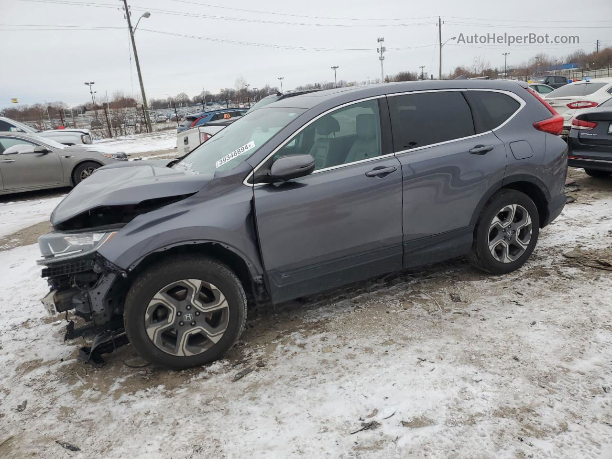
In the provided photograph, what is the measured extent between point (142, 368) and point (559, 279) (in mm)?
3667

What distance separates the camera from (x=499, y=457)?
2.13 m

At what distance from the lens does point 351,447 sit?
2.27 m

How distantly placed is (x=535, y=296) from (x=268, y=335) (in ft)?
7.55

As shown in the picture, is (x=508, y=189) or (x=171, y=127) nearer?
(x=508, y=189)

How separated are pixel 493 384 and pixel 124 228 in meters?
2.53

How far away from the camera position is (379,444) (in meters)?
2.27

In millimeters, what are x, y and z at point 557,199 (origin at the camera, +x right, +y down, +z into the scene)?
(2466, -298, 4242)

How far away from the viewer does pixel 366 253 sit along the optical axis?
343 centimetres

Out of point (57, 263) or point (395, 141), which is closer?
point (57, 263)

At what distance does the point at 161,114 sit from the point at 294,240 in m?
58.7

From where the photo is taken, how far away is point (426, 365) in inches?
113

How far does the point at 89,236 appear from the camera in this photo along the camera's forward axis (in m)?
2.84

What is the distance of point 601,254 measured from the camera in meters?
4.43

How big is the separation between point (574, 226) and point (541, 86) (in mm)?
19017

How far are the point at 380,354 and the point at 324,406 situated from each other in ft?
2.13

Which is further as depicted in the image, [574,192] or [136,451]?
[574,192]

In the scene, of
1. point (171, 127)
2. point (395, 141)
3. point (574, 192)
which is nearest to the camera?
point (395, 141)

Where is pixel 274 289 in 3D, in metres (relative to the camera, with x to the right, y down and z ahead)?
(-0.23, 0.44, 3.16)

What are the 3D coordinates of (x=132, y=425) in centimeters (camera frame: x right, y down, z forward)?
(-103, 116, 256)

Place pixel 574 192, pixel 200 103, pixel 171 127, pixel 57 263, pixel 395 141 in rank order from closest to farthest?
pixel 57 263, pixel 395 141, pixel 574 192, pixel 171 127, pixel 200 103

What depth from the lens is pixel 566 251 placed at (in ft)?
15.0

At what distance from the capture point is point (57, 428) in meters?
2.58
